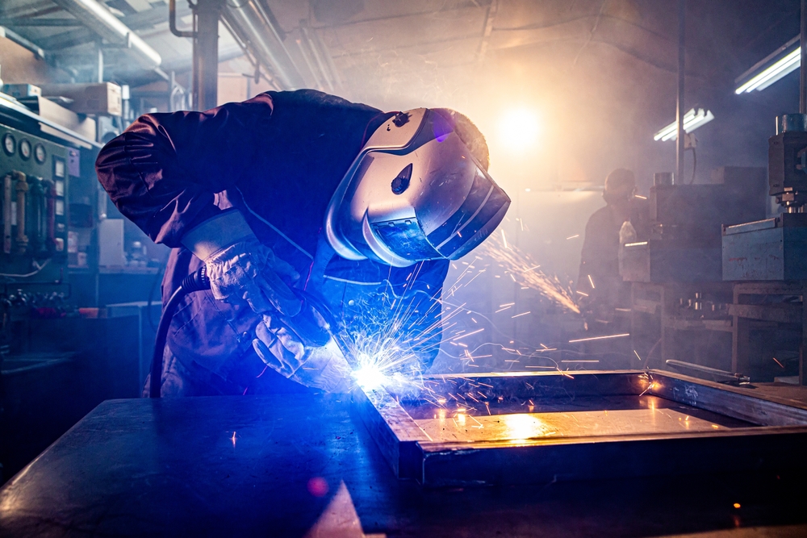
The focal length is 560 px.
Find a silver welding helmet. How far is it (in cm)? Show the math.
Position in the image: (413, 195)
Edge pixels: (324, 224), (486, 173)
Apparent size = √((486 - 324)² + (224 - 173)²) = 170 px
True size ≈ 28.6 cm
Distance from the camera = focal length × true size / apparent size = 560 × 28.6 / 170 = 94.2 cm
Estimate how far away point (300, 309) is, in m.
1.04
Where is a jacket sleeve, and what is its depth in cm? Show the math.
Position in the image: (181, 164)
Edge pixels: (114, 203), (271, 110)
Apparent size = √((271 - 114)² + (203 - 110)²) = 182 px
True size ≈ 35.4 cm
Distance from the camera = focal length × true size / apparent size = 560 × 35.4 / 182 = 108.9 cm
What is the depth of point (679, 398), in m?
0.98
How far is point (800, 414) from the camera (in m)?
0.78
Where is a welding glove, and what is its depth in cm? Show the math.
Position in the image: (243, 266)
Edge pixels: (198, 226), (298, 313)
Apparent size = √((298 - 198)² + (313 - 226)²) = 133 px
True size ≈ 24.5 cm
Distance from the camera = focal length × true size / apparent size = 560 × 24.5 / 133 = 103.2 cm
